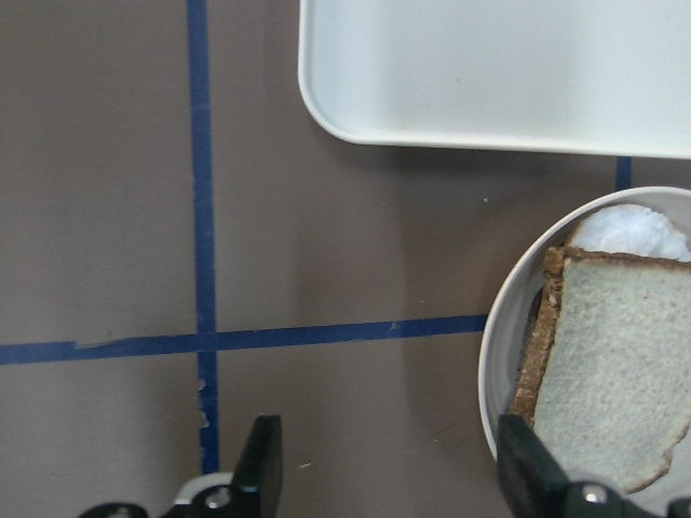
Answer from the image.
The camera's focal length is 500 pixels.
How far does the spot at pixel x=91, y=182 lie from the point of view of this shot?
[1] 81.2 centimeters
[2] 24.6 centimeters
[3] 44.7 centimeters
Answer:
[2]
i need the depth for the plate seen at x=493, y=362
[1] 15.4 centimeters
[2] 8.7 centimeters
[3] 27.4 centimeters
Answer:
[3]
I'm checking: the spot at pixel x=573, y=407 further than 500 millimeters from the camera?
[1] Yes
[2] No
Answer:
[2]
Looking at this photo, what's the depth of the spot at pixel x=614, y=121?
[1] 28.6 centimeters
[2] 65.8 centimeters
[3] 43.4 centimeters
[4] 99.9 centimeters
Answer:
[1]
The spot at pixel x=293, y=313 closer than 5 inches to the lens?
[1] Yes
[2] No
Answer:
[2]
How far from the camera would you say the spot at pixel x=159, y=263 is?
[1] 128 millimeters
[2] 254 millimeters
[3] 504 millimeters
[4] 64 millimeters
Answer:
[2]
